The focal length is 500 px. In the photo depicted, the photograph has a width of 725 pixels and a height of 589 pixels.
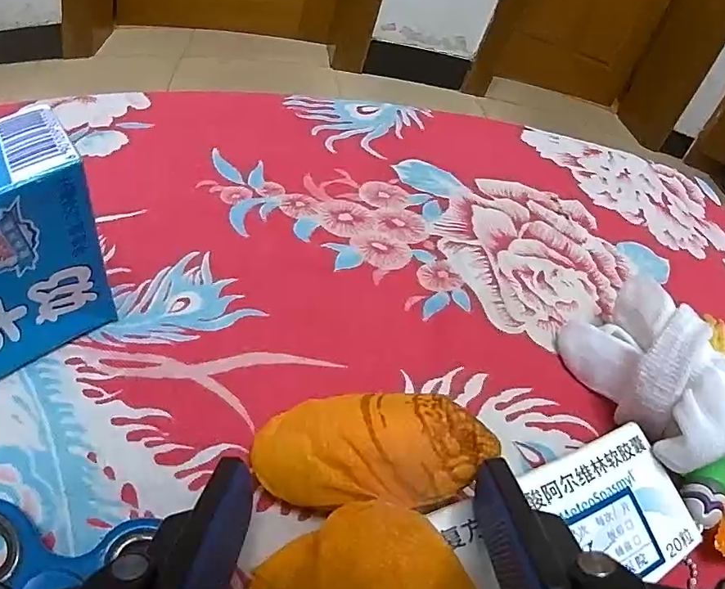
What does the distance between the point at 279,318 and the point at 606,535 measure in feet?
0.400

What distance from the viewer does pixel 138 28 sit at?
58.13 inches

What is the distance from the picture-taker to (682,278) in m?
0.247

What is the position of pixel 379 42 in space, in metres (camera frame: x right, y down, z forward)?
(0.051, -0.801, 1.457)

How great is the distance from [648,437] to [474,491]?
76mm

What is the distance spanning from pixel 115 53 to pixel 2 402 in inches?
63.65

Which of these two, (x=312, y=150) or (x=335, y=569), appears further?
(x=312, y=150)

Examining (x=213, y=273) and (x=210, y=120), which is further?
(x=210, y=120)

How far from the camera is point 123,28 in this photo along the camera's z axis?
146.7 cm

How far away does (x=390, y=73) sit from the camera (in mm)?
1545

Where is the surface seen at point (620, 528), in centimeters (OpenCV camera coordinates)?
(7.4, 6.5, 11.9)

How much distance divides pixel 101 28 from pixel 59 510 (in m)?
1.770

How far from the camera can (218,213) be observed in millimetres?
190

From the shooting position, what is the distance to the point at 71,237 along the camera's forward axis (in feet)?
0.379

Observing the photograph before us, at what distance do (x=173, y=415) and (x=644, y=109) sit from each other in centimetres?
230.4

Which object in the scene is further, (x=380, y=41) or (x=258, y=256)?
(x=380, y=41)

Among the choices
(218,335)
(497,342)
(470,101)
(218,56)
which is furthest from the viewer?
(470,101)

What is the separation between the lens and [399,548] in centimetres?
10.1

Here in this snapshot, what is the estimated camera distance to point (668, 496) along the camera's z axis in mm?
129

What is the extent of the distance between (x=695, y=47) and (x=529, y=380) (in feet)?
6.991

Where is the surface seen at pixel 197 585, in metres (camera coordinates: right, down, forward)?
(-0.029, 0.050, 0.074)

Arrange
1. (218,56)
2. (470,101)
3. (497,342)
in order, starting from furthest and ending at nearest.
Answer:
(470,101)
(218,56)
(497,342)

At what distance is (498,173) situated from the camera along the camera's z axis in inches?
10.12
